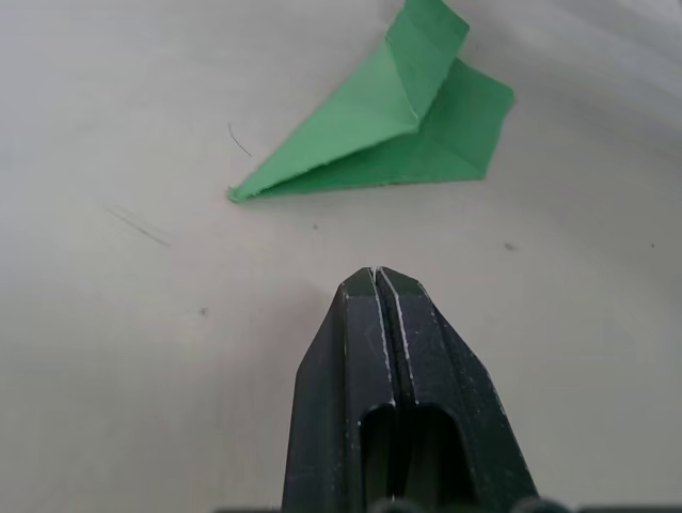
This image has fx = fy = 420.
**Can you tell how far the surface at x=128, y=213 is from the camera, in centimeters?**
approx. 12.2 cm

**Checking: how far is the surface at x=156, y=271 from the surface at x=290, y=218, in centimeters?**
approx. 4.3 cm

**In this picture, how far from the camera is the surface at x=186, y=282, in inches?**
approx. 4.5 in

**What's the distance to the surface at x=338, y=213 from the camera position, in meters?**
approx. 0.141 m

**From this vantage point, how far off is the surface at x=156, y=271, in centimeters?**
approx. 11.5 cm

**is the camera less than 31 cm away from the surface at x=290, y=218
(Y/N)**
Y

